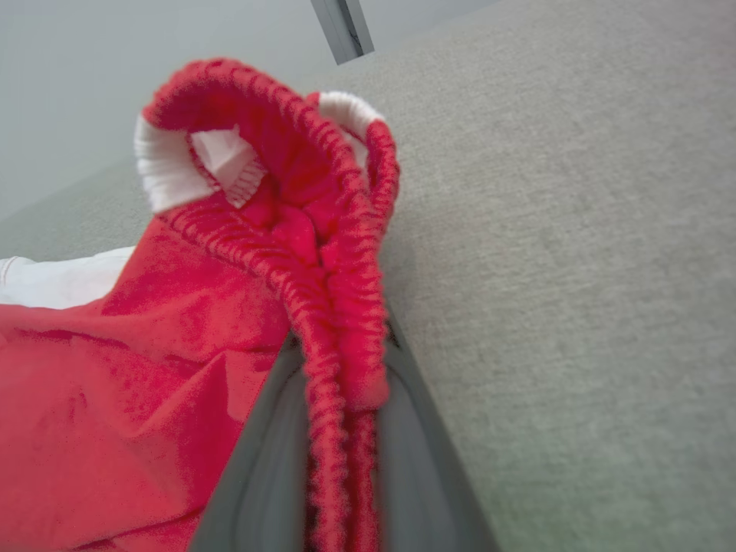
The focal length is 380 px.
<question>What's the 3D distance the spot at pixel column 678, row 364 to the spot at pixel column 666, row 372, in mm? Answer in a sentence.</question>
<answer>The segment joining the spot at pixel column 678, row 364 and the spot at pixel column 666, row 372 has a length of 4 millimeters.</answer>
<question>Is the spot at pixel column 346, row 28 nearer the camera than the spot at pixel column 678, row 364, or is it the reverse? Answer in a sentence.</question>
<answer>Between the spot at pixel column 346, row 28 and the spot at pixel column 678, row 364, the one more in the foreground is the spot at pixel column 678, row 364.</answer>
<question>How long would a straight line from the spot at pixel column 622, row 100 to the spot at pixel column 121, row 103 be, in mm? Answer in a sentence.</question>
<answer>Measured point to point, the spot at pixel column 622, row 100 and the spot at pixel column 121, row 103 are 742 millimeters apart.</answer>
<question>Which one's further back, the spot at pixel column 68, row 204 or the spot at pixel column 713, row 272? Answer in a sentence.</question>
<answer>Of the spot at pixel column 68, row 204 and the spot at pixel column 713, row 272, the one with the larger depth is the spot at pixel column 68, row 204.</answer>
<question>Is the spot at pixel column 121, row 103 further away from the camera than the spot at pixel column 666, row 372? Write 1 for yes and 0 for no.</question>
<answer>1</answer>
